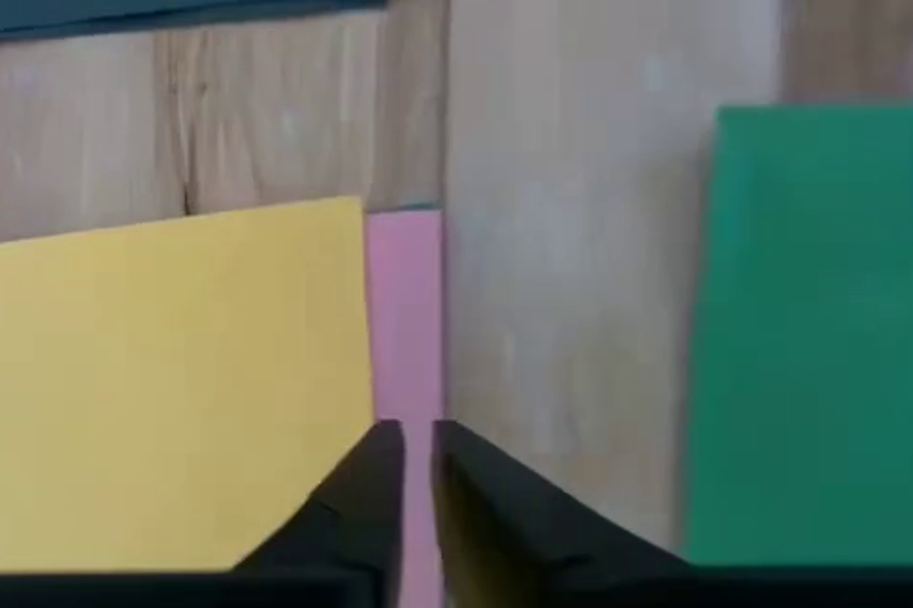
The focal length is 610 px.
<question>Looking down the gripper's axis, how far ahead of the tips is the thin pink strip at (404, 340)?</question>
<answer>I'd say 1.7 inches.</answer>
